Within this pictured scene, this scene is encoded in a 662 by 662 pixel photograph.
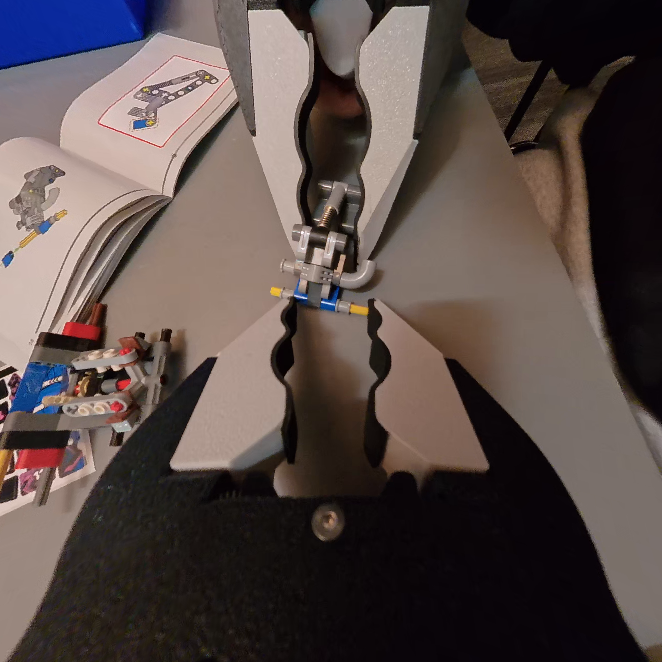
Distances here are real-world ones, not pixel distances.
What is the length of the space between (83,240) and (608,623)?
23.1 cm

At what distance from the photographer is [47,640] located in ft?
0.132

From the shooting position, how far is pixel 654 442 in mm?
159

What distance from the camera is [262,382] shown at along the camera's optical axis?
85 millimetres

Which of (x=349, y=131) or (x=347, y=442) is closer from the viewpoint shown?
(x=347, y=442)

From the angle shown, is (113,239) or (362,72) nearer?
(362,72)

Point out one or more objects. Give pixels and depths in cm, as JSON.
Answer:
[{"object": "worktop", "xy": [200, 250], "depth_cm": 17.3}]

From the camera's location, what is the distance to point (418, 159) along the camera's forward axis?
17.8 centimetres

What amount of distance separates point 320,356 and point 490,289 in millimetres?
100

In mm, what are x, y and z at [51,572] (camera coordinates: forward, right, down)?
(132, -132, 115)

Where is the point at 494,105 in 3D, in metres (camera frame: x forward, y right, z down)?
(1.110, 0.654, -0.902)

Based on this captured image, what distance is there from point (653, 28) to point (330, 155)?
0.758 ft

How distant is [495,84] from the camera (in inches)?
44.72

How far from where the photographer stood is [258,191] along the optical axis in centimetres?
18.1

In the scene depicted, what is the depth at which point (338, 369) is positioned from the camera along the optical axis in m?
0.147

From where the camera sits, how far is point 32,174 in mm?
168

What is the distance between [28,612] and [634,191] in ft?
1.253

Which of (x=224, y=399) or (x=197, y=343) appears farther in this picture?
(x=197, y=343)
